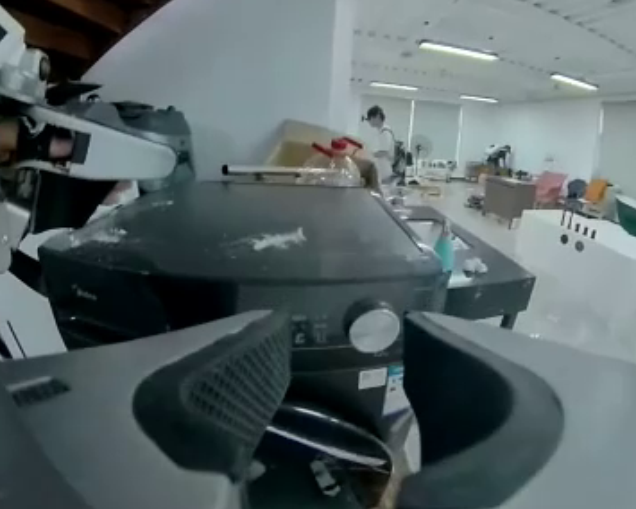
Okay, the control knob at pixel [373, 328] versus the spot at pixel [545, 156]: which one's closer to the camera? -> Looks like the control knob at pixel [373, 328].
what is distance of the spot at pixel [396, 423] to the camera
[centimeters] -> About 43.2 centimeters from the camera.
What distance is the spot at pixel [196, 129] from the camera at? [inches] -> It's roughly 59.7 inches from the lens.
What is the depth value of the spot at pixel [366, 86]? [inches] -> 173.6 inches from the camera.
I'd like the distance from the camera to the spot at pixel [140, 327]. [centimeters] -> Roughly 32.5 centimeters from the viewpoint.
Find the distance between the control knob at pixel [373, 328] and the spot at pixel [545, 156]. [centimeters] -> They're about 606.6 centimeters apart.
